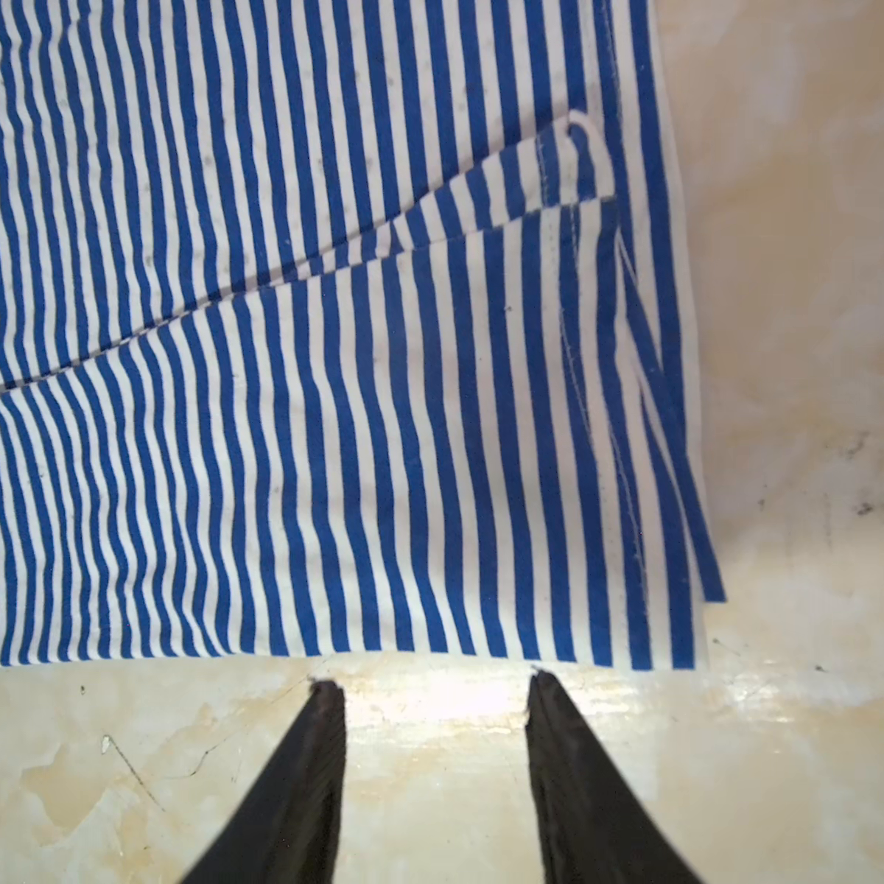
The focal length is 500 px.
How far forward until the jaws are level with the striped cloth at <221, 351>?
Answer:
0.095 m.
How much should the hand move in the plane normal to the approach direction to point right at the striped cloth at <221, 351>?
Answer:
0.069 m left, 0.033 m up.
